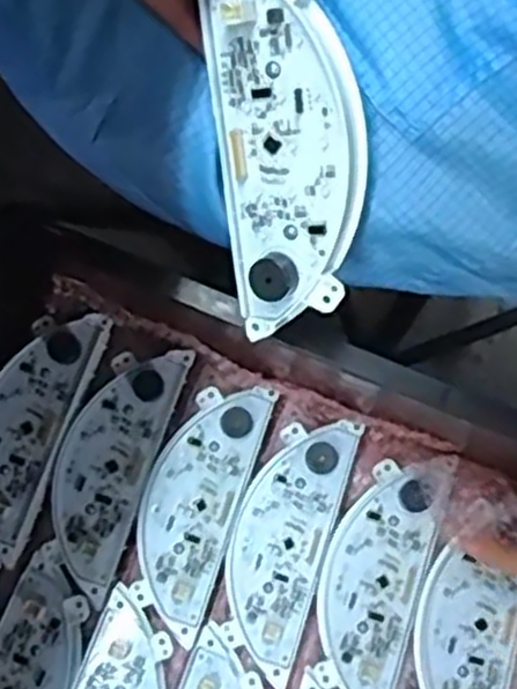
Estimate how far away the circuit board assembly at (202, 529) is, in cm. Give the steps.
Endpoints: (263, 387), (178, 643)
True size ≈ 18.2 cm
Apparent size = √((263 − 178)² + (643 − 387)²) = 270 px
Focal length ≈ 850 px
Distance from the camera = focal length × true size ÷ apparent size = 850 × 18.2 ÷ 270 = 57.3 cm
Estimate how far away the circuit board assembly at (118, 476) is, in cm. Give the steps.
Endpoints: (191, 350), (95, 608)
True size ≈ 18.9 cm
Apparent size = √((191 − 95)² + (608 − 350)²) = 275 px
Distance from the camera = focal length × true size ÷ apparent size = 850 × 18.9 ÷ 275 = 58.4 cm
